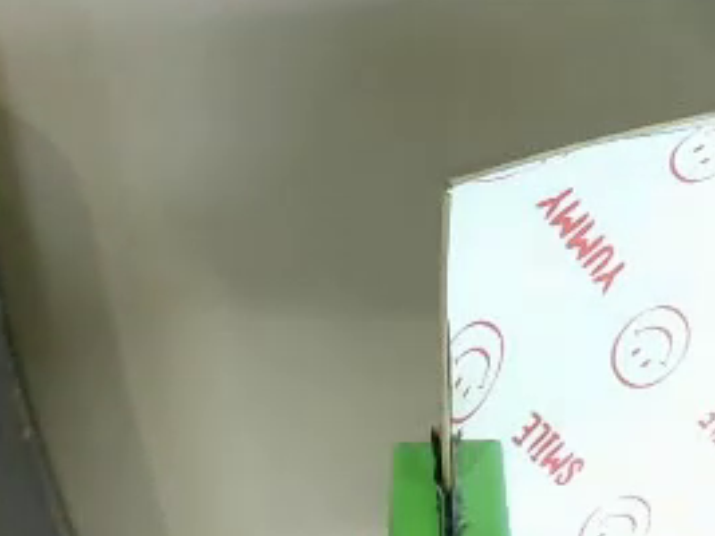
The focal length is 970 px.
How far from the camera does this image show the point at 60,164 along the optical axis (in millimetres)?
246

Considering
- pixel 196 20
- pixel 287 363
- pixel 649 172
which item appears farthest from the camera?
pixel 287 363

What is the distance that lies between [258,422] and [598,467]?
122mm

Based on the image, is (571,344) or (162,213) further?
(162,213)

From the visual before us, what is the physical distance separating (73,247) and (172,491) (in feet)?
0.257

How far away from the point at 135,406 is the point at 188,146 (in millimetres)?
77

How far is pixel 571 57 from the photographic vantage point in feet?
0.787

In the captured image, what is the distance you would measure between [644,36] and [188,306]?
0.460 feet

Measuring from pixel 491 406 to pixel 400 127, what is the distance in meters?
0.102

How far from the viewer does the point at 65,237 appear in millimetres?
253

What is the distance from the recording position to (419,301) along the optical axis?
261 mm

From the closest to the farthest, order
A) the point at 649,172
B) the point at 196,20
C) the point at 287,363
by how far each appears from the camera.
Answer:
the point at 649,172 → the point at 196,20 → the point at 287,363

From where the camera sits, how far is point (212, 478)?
0.278 meters

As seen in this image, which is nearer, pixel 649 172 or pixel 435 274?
pixel 649 172

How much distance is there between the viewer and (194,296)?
25.9 centimetres

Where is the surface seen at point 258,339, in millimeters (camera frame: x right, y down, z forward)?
(-27, 19, 264)

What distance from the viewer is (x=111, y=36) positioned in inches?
9.25

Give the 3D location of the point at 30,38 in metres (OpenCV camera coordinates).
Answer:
(-0.084, -0.057, 0.234)

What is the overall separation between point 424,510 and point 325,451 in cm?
15.0

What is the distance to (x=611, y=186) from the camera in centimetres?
15.1

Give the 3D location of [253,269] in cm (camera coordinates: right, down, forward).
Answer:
(-2.8, 0.0, 25.7)

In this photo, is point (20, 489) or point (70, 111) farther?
point (20, 489)

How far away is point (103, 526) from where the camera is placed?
0.931ft
